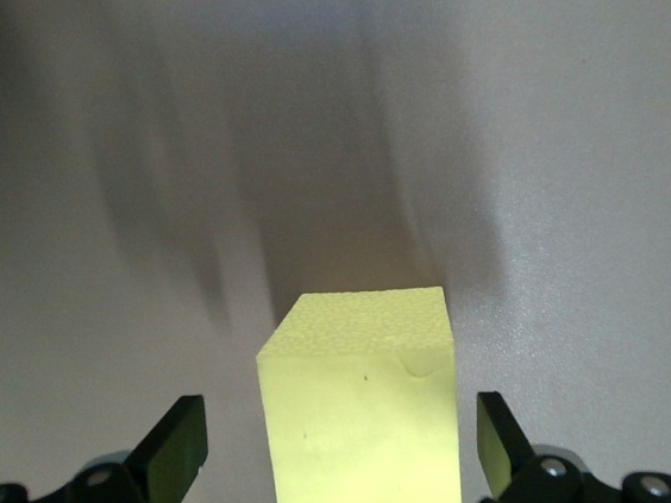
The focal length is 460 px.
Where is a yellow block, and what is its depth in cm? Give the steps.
Location: (358, 365)
Edges: (264, 409), (454, 400)
Size in the image = √((454 - 264)² + (409 - 400)²) = 190 px
Actual size ≈ 5.7 cm
Distance = focal length × actual size / size in the image = 460 × 5.7 / 190 = 13.8 cm
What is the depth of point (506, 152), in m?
0.18
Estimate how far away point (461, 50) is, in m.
0.17
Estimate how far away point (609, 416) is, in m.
0.20
